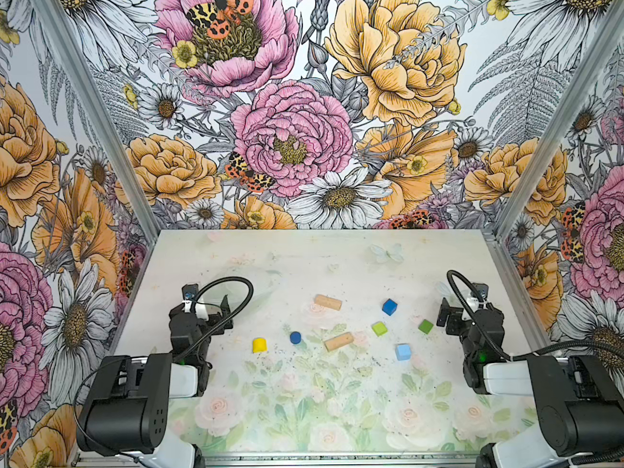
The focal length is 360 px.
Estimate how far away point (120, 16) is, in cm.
78.1
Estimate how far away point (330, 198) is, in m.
1.17
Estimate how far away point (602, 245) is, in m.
0.85
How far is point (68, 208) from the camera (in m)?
0.83
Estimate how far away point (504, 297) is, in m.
1.08
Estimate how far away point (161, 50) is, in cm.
83.4
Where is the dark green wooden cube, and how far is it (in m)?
(426, 325), 1.009 m
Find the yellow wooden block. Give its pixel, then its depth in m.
(259, 345), 0.960 m
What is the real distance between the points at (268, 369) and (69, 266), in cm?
52.2
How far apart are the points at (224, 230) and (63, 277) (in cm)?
52.8
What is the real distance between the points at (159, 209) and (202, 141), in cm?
30.8
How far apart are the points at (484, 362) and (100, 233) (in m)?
0.97
